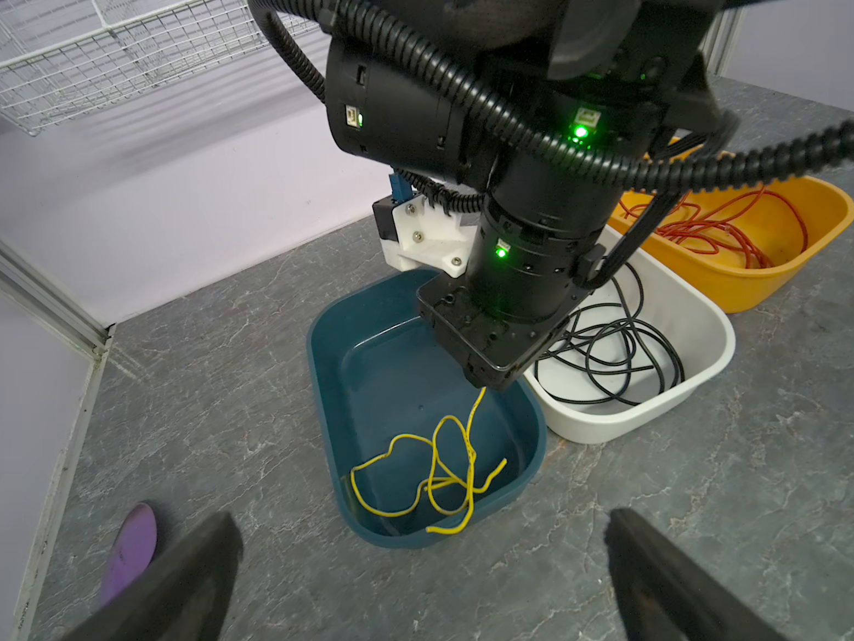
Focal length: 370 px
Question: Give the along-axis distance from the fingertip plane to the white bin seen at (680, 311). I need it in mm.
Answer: 232 millimeters

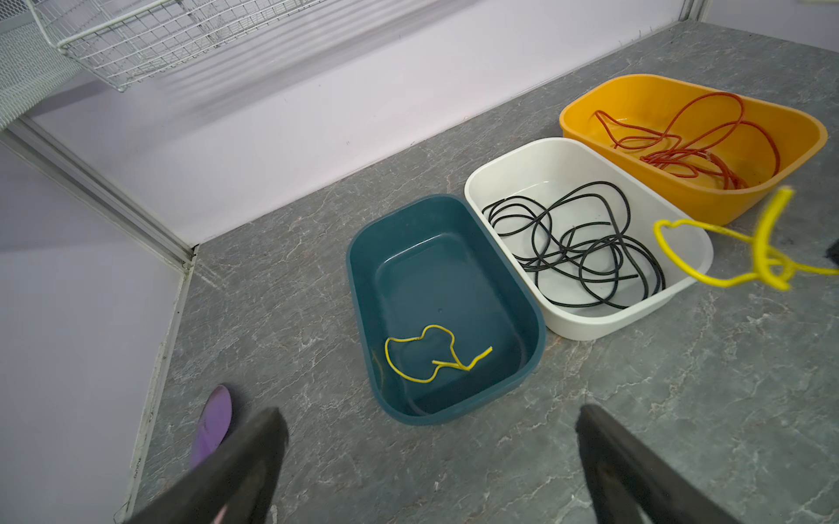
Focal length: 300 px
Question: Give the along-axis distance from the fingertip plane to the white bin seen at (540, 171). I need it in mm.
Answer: 370 millimeters

